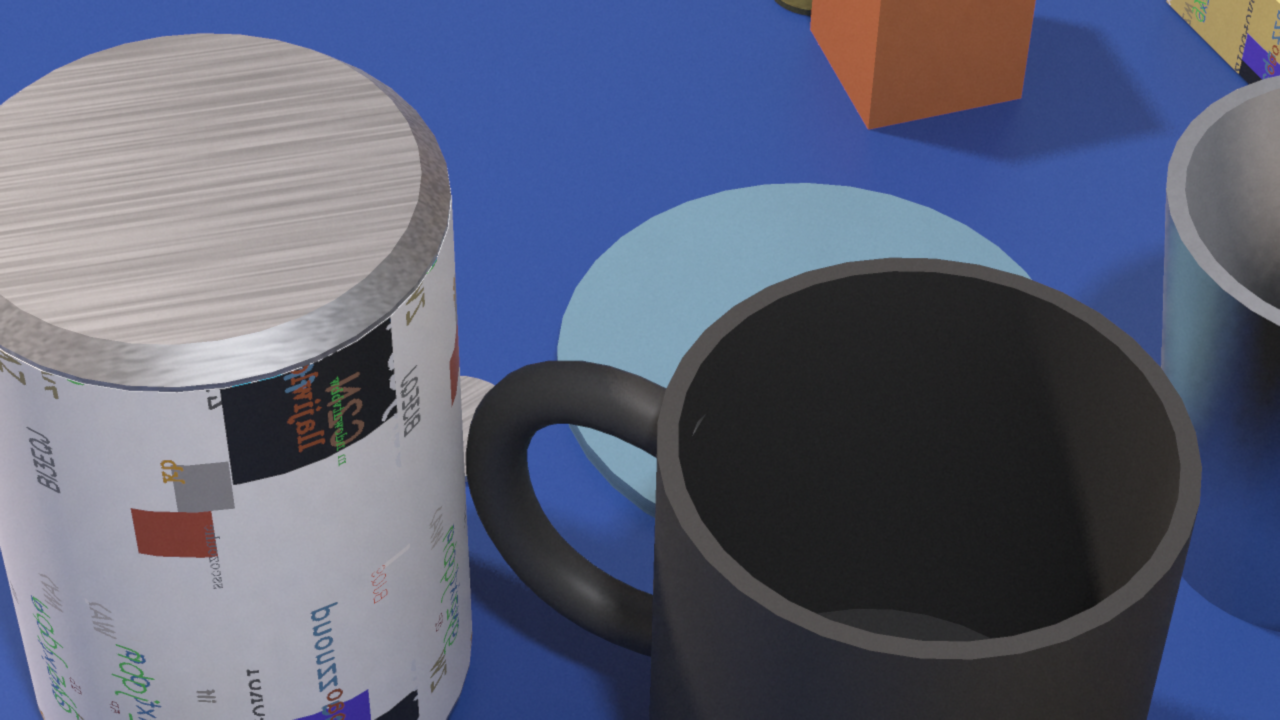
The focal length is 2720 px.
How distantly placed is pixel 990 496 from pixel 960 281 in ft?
0.152

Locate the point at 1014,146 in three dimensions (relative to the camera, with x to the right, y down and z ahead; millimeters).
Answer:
(77, -44, 561)

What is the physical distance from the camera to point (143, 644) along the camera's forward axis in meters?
0.404

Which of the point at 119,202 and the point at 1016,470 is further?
the point at 1016,470

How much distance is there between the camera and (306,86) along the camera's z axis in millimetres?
401

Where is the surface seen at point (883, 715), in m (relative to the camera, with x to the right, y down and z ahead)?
(0.033, 0.048, 0.370)

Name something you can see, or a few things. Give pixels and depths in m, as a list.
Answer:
- can (230,389): 0.365 m

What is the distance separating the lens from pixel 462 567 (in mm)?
438

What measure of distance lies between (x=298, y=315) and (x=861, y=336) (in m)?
0.097

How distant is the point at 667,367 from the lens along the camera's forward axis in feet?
1.671

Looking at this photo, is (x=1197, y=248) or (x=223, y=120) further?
(x=1197, y=248)

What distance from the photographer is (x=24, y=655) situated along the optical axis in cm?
46.5

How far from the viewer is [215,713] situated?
0.415 m

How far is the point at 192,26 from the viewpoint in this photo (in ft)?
1.917

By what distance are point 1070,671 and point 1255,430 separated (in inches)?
3.28

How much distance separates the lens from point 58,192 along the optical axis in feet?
1.259

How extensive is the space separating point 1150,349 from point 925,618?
0.279ft

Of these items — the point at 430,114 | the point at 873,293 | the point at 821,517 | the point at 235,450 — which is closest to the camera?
the point at 235,450
